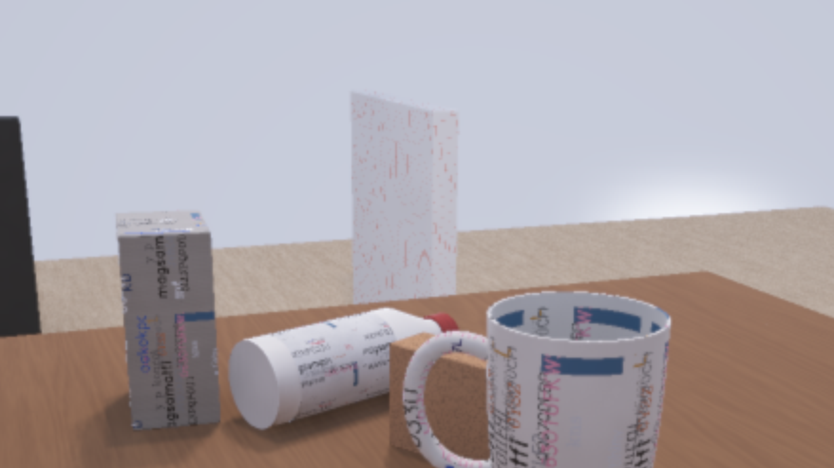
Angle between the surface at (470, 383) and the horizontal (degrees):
90
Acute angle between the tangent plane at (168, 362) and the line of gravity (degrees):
0
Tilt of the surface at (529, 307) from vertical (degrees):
1
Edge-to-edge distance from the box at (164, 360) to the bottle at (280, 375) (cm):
0.7
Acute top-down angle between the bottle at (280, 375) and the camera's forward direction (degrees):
49
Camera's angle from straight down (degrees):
78
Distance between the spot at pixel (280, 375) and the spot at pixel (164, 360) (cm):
6.8
